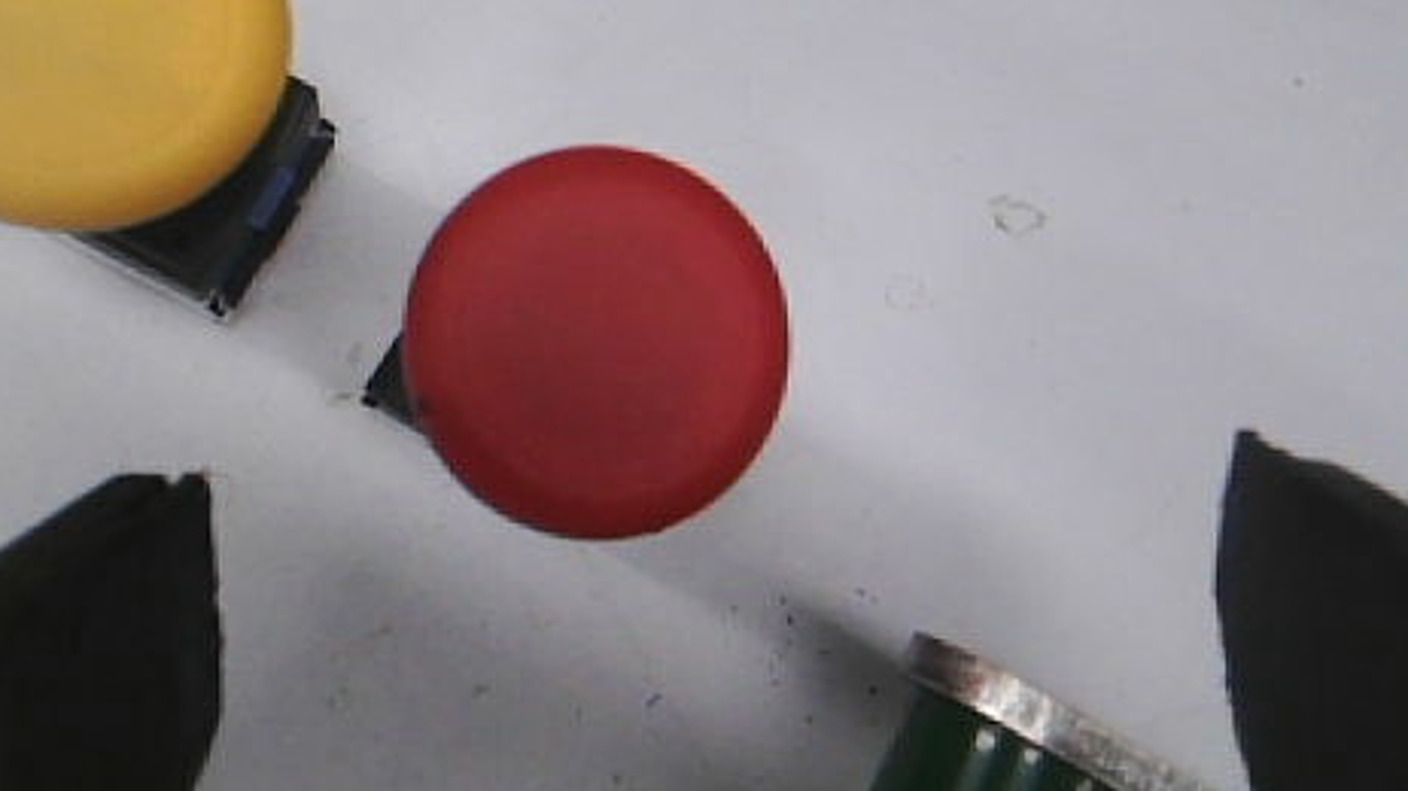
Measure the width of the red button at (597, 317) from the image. 3.8 cm
